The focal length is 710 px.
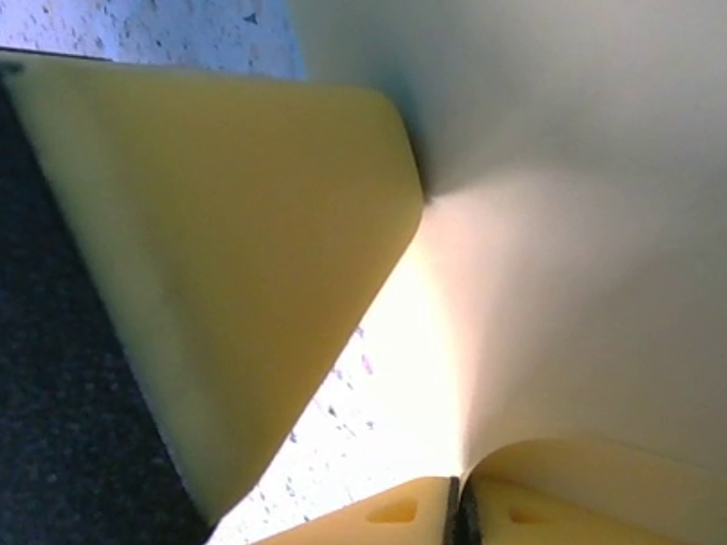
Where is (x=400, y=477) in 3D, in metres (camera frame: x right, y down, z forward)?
(0.006, 0.031, 0.108)

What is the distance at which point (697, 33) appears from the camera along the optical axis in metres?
0.048

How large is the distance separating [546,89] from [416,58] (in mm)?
17

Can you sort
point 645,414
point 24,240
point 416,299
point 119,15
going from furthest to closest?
point 119,15 > point 416,299 > point 645,414 > point 24,240

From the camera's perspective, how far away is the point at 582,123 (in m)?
0.059

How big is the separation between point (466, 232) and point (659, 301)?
0.023 meters

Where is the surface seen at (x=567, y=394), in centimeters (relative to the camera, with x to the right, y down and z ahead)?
(2.2, 1.3, 7.3)

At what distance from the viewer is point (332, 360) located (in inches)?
2.46

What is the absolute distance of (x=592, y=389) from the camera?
0.228ft

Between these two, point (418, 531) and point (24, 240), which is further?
point (418, 531)

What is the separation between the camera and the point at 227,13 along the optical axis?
0.319 ft

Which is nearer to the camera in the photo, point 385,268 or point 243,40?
point 385,268

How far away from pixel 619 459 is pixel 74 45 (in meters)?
0.130

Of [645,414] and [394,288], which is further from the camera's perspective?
[394,288]

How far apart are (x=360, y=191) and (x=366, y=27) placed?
0.022 meters

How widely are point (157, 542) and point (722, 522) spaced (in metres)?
0.049

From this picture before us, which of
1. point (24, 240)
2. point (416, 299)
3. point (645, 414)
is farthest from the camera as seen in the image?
point (416, 299)

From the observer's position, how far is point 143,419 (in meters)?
0.050

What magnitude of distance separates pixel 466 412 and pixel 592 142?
0.137 feet

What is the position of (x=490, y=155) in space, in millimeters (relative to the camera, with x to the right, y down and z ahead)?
(13, -12, 69)

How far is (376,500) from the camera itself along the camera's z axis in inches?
3.26

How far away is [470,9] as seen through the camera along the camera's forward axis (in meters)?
0.064

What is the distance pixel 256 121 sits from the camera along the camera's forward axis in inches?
2.15
